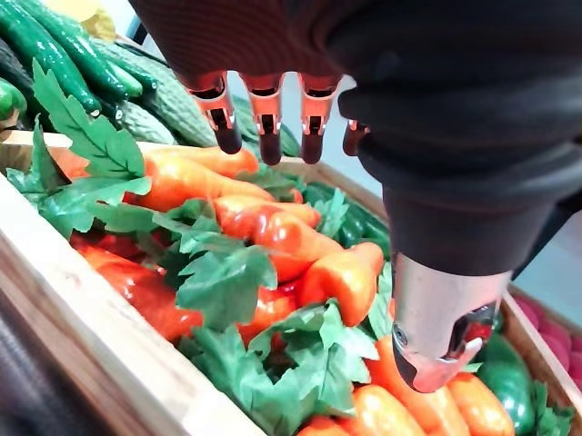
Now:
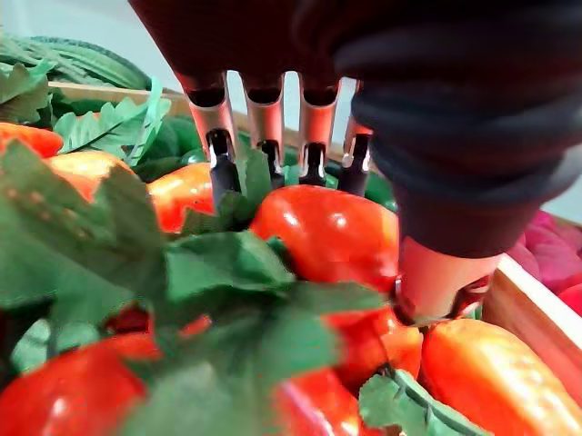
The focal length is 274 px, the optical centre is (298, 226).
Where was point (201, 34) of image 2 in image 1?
on the gripper
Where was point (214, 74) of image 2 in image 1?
on the gripper
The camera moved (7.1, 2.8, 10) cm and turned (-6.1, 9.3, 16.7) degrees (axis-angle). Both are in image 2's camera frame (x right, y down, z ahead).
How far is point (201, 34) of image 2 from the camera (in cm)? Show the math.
Same point in image 1: it moves with the camera, so can't triangulate
Depth ≈ 7.2 cm
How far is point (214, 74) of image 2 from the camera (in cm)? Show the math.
Same point in image 1: it moves with the camera, so can't triangulate
Depth ≈ 9.4 cm
